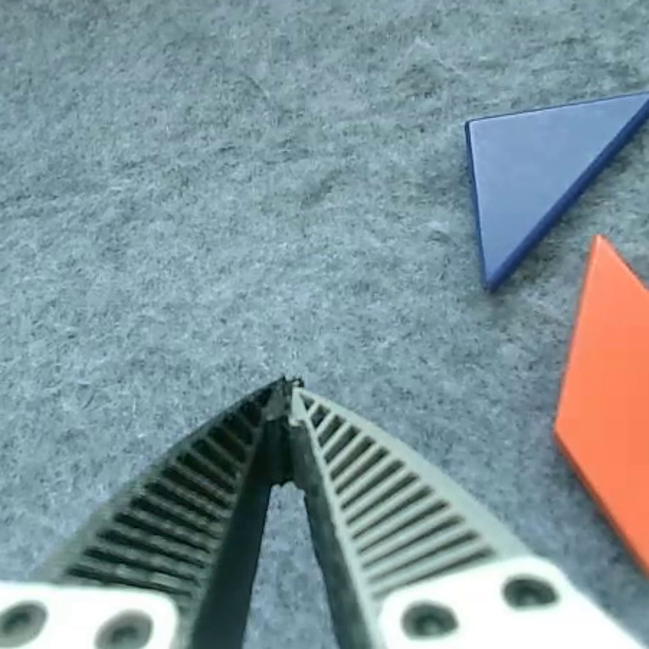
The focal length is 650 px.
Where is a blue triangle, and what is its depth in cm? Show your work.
Location: (536, 159)
Endpoints: (488, 117), (578, 196)
Size in pixels = √((578 − 488)² + (196 − 117)²) = 120 px
Real size ≈ 3.0 cm
Distance from the camera = focal length × real size ÷ size in pixels = 650 × 3.0 ÷ 120 = 16.2 cm
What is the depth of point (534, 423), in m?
0.148
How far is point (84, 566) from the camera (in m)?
0.081
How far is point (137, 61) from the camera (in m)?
0.218
